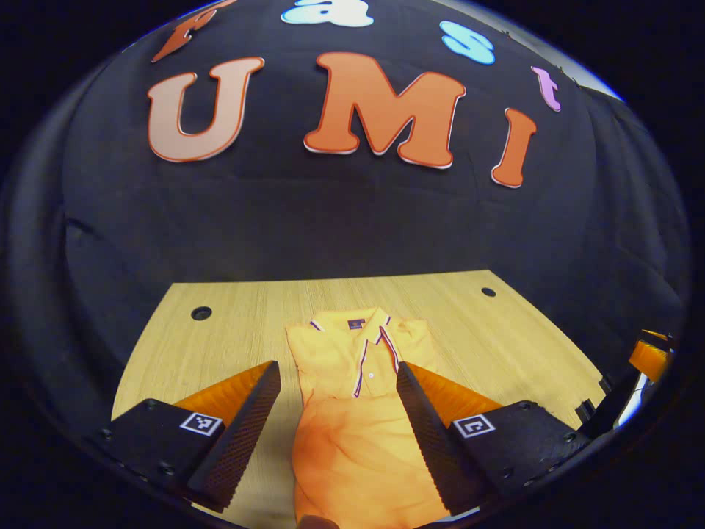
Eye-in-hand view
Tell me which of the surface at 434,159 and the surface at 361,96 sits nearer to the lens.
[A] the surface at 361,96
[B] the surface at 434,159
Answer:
[A] the surface at 361,96
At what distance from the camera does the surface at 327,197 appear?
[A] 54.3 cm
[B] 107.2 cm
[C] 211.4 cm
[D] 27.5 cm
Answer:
[A] 54.3 cm
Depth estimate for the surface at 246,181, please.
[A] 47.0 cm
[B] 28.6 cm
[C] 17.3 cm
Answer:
[A] 47.0 cm
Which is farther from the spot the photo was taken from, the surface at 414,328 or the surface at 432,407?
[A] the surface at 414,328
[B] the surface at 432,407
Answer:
[A] the surface at 414,328
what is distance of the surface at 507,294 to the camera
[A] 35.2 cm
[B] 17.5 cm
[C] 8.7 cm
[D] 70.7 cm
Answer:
[D] 70.7 cm
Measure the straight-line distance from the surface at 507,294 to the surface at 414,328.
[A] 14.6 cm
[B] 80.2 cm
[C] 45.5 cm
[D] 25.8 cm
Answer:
[C] 45.5 cm
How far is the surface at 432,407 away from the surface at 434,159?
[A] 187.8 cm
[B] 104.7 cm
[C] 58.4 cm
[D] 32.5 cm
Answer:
[C] 58.4 cm
